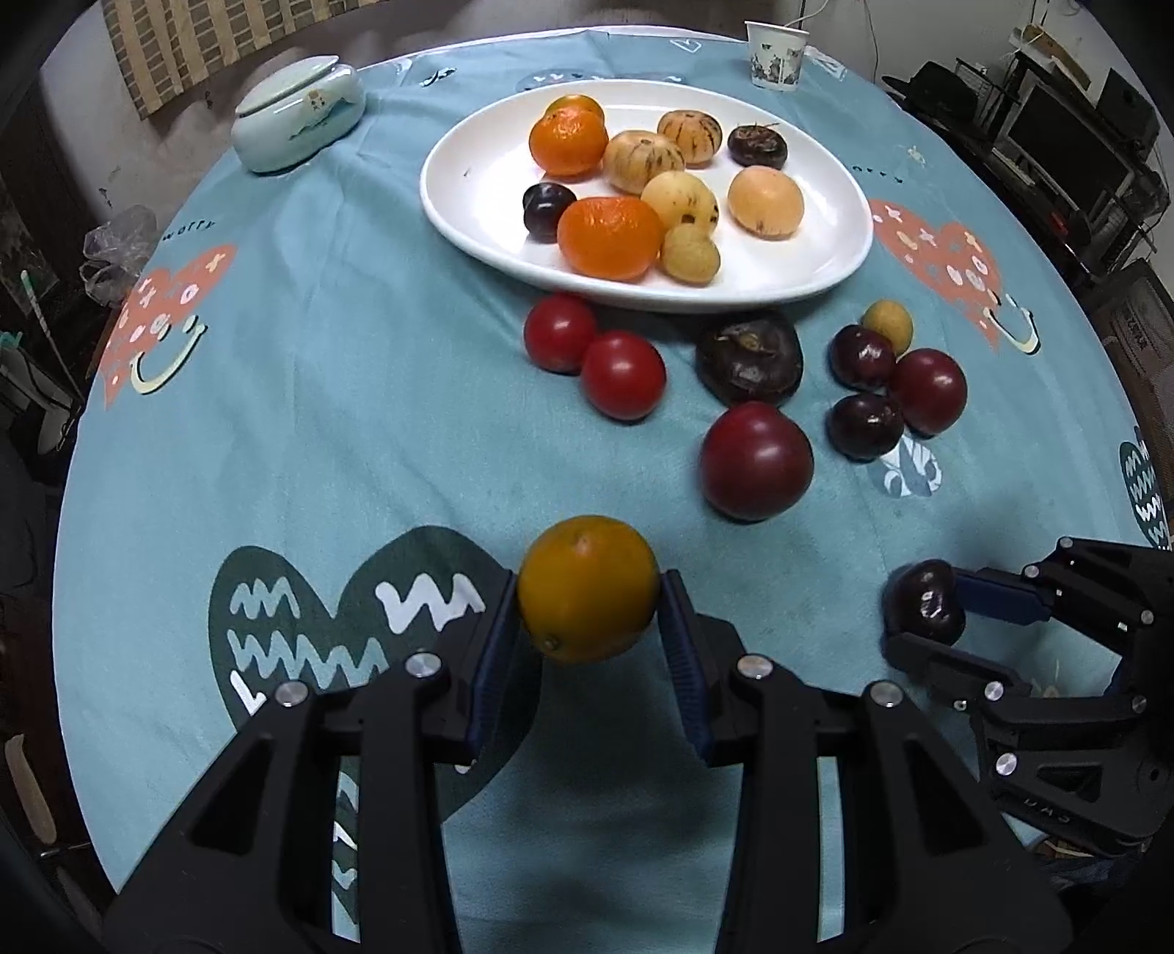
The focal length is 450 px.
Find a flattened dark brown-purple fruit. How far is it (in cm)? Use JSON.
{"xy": [748, 360], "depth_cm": 16.1}
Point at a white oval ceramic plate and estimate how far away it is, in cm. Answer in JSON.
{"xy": [469, 191], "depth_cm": 21.9}
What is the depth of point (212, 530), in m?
0.147
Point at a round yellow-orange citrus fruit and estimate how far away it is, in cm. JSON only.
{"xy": [587, 587], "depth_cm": 10.1}
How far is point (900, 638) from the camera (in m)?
0.122
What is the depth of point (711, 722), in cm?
6.7
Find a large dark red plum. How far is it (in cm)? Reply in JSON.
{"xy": [756, 461], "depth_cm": 13.2}
